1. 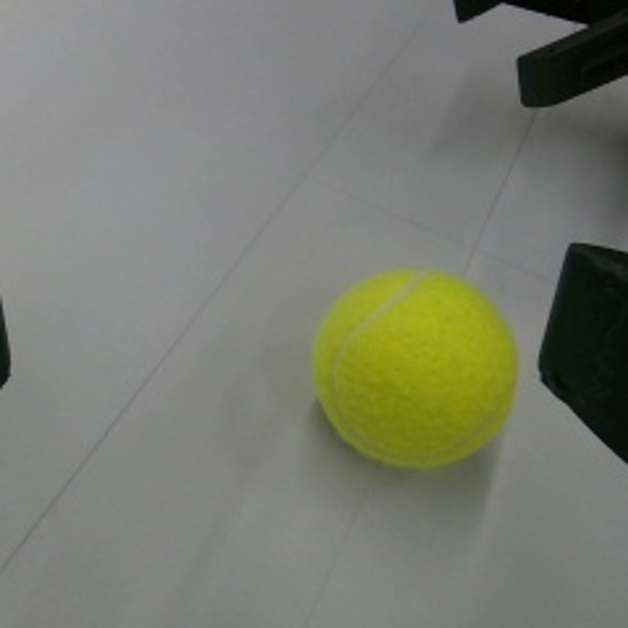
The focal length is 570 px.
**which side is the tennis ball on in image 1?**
right

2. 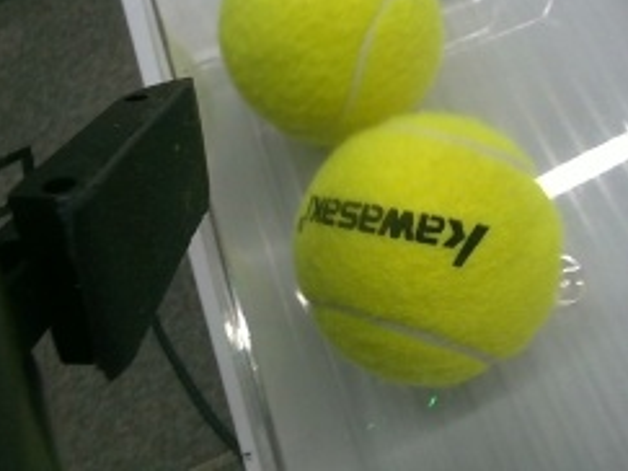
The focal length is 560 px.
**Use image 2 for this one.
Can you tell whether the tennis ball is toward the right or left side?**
right

